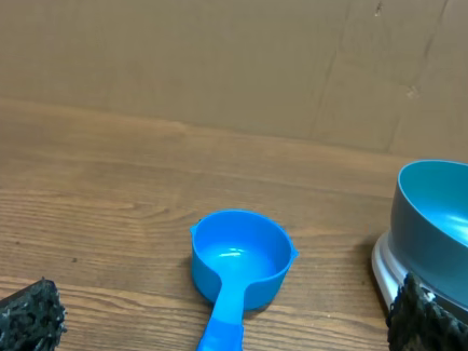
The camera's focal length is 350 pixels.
Q: Please report the distance between the fingertips and the small blue scoop @ <244, 251>. [inches] Format: JSON
A: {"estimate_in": 9.5}
